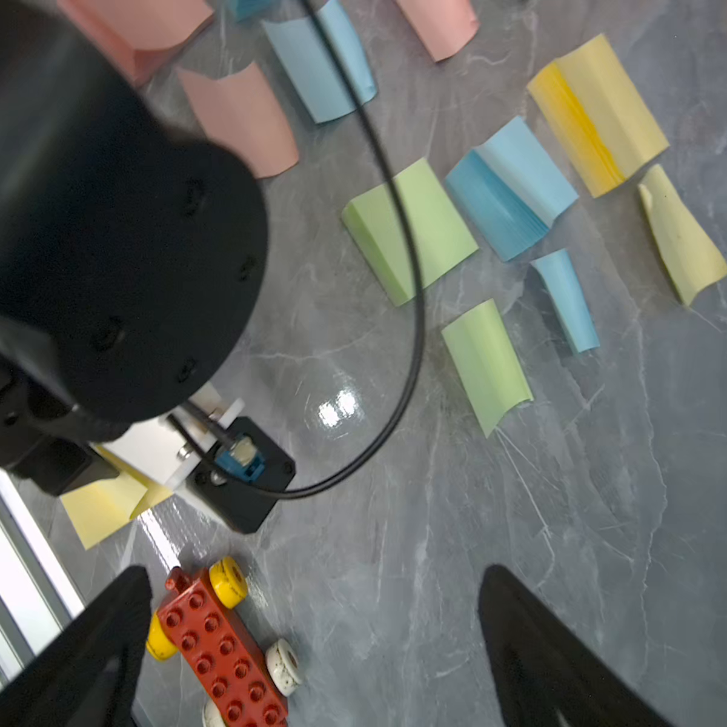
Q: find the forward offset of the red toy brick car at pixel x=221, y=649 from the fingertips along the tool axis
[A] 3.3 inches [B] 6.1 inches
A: [A] 3.3 inches
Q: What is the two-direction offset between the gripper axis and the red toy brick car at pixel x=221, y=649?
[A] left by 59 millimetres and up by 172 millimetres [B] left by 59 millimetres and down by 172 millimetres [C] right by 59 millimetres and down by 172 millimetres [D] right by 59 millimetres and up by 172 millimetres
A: [B] left by 59 millimetres and down by 172 millimetres
